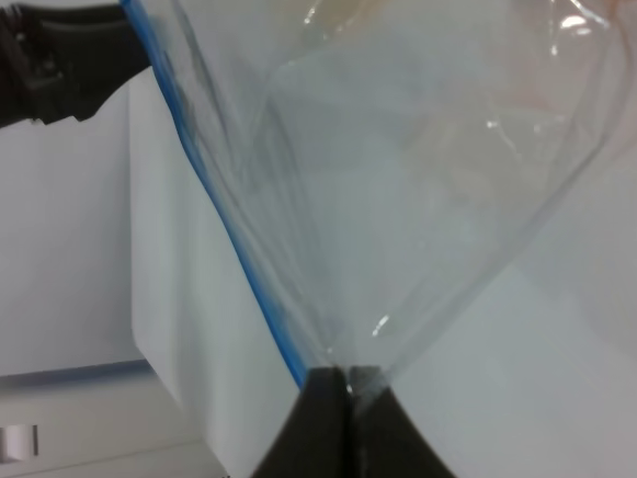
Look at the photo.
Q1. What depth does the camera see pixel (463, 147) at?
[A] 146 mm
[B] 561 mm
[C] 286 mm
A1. [C] 286 mm

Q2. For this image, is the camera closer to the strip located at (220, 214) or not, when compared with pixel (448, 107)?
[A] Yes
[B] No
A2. [B] No

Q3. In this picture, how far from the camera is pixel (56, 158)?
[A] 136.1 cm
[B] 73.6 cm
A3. [B] 73.6 cm

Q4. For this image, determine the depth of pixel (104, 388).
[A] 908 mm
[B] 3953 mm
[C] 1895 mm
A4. [A] 908 mm

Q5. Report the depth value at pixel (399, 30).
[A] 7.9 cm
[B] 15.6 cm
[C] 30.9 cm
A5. [C] 30.9 cm

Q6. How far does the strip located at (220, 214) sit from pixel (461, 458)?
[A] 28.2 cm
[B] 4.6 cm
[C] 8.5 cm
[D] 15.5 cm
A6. [A] 28.2 cm

